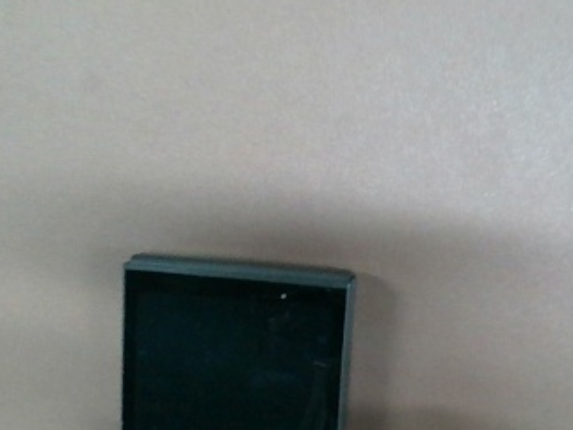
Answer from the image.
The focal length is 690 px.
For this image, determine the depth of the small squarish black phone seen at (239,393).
220 mm
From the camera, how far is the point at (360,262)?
226 mm
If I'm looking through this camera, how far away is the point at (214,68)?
234 mm
